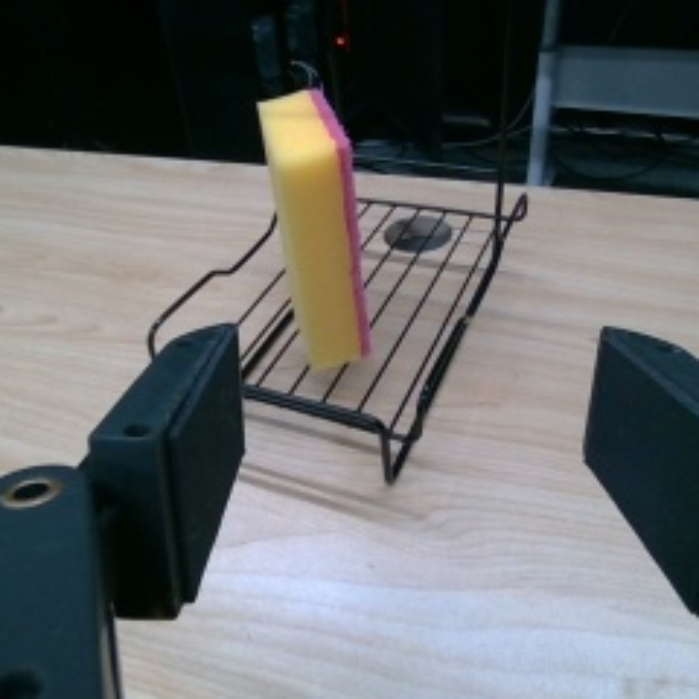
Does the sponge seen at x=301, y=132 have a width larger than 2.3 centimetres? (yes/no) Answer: Yes
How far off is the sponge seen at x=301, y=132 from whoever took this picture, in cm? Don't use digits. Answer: Twenty-five centimetres
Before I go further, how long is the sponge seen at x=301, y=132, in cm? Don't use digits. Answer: Twelve centimetres
